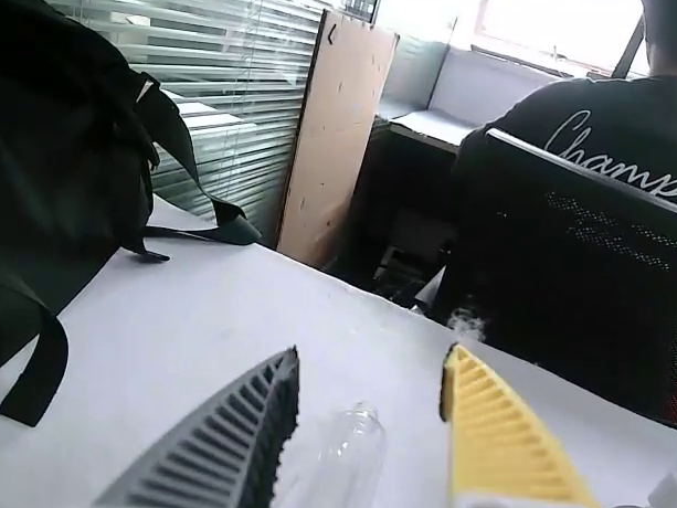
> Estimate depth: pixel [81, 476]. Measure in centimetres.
Around 27.5 centimetres.
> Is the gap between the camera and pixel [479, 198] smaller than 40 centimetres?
No.
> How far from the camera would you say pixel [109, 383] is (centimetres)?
Around 33.8 centimetres.
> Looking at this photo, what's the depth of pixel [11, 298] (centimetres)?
Around 32.2 centimetres.
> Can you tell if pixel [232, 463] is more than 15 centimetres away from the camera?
No.
